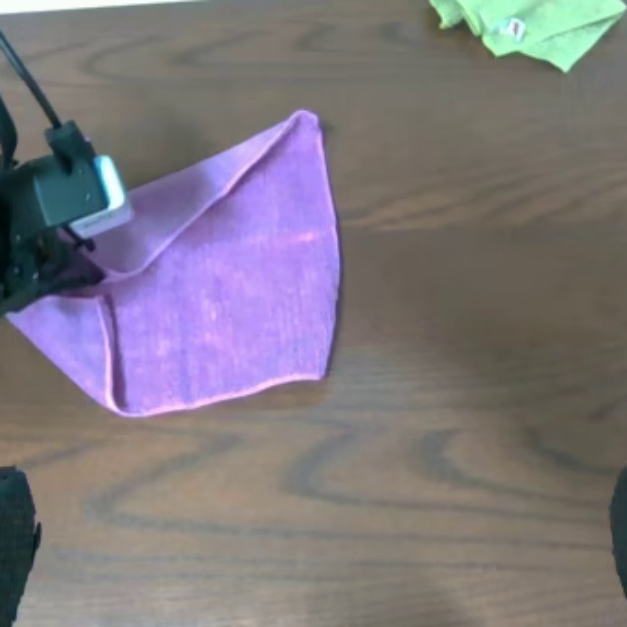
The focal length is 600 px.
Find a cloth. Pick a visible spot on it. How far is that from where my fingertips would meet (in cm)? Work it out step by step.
Where the fingertips would meet: at (312, 511), depth ≈ 9.5 cm
Cloth: at (201, 325), depth ≈ 48.5 cm
Ahead = object depth − fingertip depth = 48.5 − 9.5 = 39.0 cm
Right of the fingertips ≈ -9.0 cm
Down from the fingertips ≈ -0.8 cm
Distance = √(ahead² + right² + down²) = √(39.0² + (-9.0)² + (-0.8)²) = 40.0 cm
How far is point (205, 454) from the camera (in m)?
0.436
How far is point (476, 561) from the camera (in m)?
0.394
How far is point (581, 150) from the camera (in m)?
0.564
